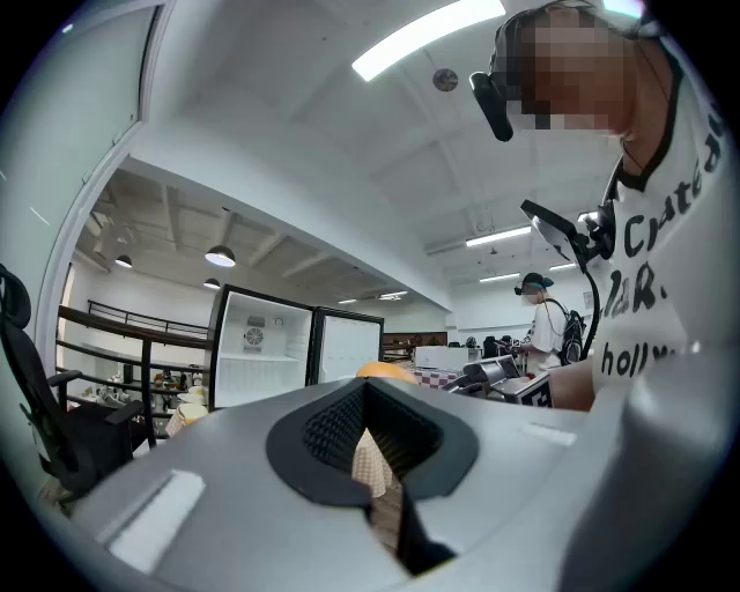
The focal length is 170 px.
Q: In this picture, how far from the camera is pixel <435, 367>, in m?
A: 1.83 metres
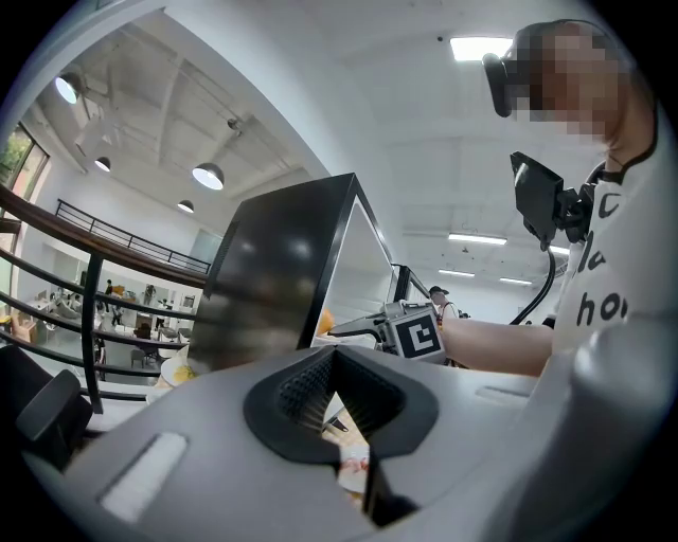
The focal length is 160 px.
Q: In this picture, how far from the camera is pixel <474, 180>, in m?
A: 2.13 metres
